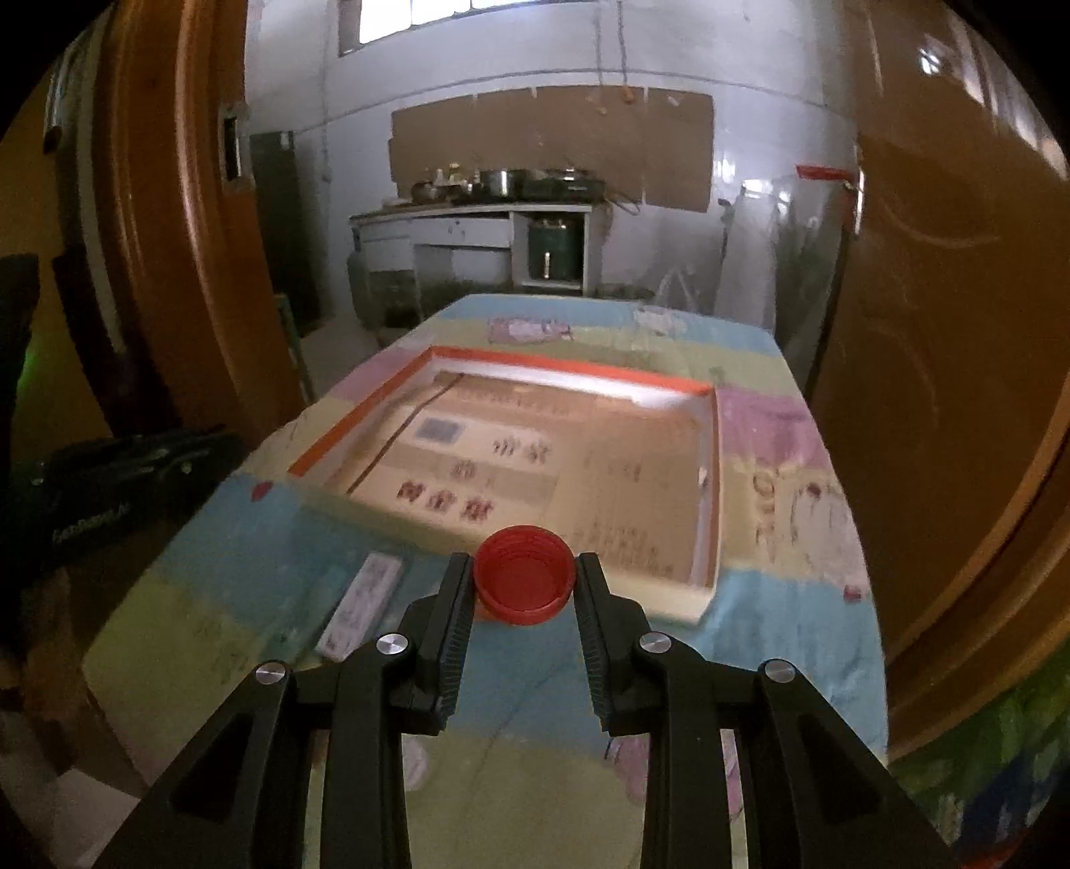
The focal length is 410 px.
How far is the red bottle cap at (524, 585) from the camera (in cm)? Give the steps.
Physical size ≈ 3.1 cm
Edge pixels: (524, 525), (524, 626)
Apparent size = 626 − 525 = 101 px
Depth = focal length × physical size / apparent size = 410 × 3.1 / 101 = 12.6 cm
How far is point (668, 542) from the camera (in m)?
0.26
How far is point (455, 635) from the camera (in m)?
0.08
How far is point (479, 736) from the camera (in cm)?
16.5
